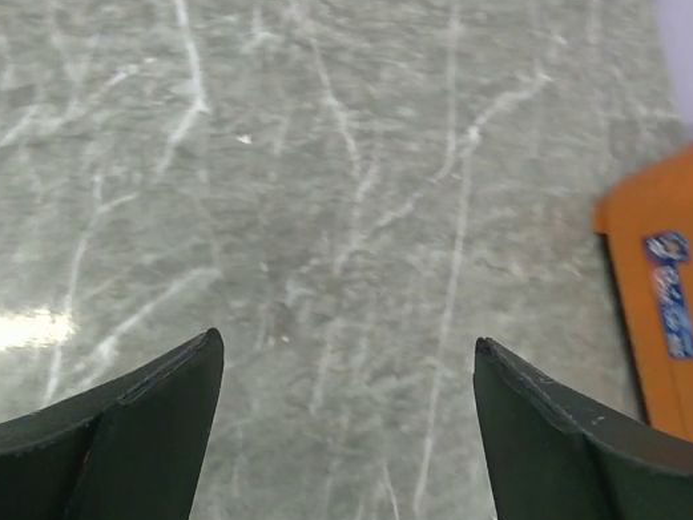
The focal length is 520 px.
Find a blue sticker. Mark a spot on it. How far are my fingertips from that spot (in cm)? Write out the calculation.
Where the fingertips would meet: at (347, 347), depth ≈ 14.9 cm
Blue sticker: at (673, 295), depth ≈ 48.8 cm
Forward = object depth - fingertip depth = 48.8 - 14.9 = 33.9 cm
Right of the fingertips ≈ 29.5 cm
Down from the fingertips ≈ -0.8 cm
Straight-line distance = √(forward² + right² + down²) = √(33.9² + 29.5² + (-0.8)²) = 44.9 cm
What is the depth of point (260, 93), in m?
0.420
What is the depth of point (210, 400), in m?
0.139
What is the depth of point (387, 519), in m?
0.405
